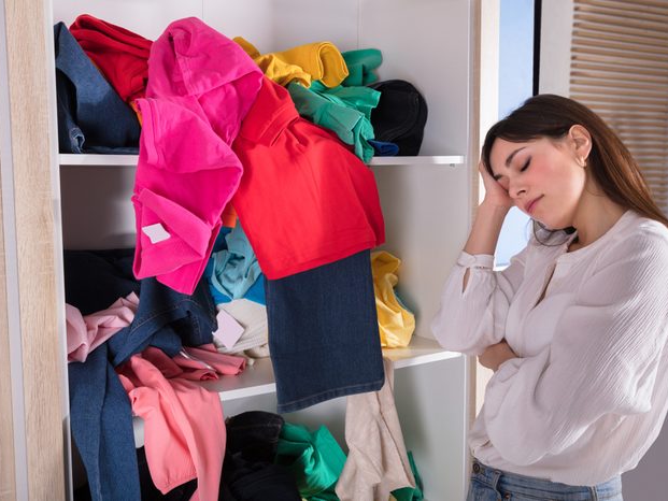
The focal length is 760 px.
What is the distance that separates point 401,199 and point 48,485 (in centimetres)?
120

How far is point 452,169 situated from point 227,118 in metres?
0.66

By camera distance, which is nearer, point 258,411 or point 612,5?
point 258,411

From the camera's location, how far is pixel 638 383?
1.32 metres

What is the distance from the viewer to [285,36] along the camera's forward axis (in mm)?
2161

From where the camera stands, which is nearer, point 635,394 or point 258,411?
point 635,394

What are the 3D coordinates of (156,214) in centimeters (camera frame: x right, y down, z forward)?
(-36, -7, 152)

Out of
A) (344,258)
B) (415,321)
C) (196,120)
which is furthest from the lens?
(415,321)

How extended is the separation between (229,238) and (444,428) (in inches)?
31.9

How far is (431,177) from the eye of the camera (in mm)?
2081

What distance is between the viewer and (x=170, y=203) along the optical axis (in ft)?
4.93

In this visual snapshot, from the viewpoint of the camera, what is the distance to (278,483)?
188 cm

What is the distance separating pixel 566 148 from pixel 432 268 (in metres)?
0.70

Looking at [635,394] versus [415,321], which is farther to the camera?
[415,321]

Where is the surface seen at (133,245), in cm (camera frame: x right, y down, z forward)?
(-53, -1, 200)

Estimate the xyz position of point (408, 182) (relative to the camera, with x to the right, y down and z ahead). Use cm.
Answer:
(21, -19, 215)

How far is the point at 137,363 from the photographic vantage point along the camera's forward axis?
170 cm

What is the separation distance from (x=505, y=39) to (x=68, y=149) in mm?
1287

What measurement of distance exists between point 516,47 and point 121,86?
118 centimetres

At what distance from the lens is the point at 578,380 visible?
4.23 feet

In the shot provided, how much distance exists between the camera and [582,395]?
1.29m

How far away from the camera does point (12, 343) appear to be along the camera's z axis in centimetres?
141

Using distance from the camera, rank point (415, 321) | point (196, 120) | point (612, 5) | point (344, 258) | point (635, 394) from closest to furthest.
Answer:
point (635, 394) < point (196, 120) < point (344, 258) < point (415, 321) < point (612, 5)
